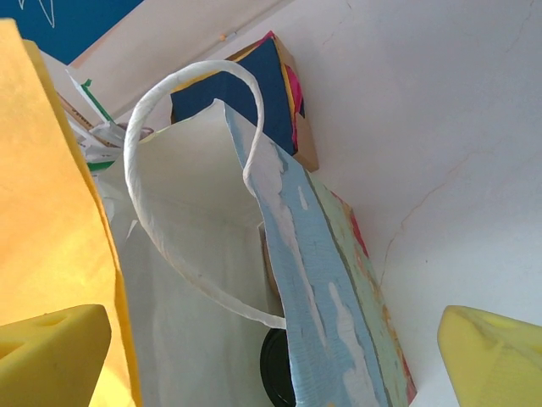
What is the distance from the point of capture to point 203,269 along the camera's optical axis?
12.16 inches

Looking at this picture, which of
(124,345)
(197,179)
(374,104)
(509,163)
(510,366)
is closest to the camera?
(510,366)

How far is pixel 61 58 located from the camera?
2.072 feet

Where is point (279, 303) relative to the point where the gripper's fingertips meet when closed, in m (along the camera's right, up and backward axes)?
(0.011, -0.085, -0.301)

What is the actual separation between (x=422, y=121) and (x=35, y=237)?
0.395 metres

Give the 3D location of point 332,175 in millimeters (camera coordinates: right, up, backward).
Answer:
(83, 37, -437)

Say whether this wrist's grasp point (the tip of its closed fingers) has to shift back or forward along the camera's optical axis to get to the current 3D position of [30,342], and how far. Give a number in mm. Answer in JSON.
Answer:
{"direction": "back", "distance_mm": 24}

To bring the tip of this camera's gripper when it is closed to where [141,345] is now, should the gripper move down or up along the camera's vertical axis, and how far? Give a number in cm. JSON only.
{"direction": "down", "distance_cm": 6.2}

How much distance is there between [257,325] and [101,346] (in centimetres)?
27.6

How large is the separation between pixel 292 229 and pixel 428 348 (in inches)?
8.94

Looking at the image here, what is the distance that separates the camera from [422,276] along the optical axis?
1.156 ft

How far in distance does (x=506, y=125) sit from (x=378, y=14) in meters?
0.238

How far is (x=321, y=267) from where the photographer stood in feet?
0.742

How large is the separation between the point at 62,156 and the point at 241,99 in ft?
1.229

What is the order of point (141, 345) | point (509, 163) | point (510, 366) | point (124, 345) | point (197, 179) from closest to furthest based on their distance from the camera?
point (510, 366) → point (124, 345) → point (141, 345) → point (197, 179) → point (509, 163)

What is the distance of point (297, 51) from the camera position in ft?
1.716

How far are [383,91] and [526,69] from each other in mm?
149

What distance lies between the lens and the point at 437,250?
0.352 meters

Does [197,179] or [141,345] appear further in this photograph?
[197,179]

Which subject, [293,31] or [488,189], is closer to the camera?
[488,189]

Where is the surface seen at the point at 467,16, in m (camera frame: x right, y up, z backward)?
(0.239, 0.226, -0.398)

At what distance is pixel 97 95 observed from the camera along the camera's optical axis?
28.84 inches

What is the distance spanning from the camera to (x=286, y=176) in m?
0.244

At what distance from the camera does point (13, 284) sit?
0.139m

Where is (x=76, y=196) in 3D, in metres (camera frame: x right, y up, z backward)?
(-0.082, 0.003, -0.140)

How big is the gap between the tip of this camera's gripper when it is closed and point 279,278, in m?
0.054

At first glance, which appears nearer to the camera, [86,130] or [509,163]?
[509,163]
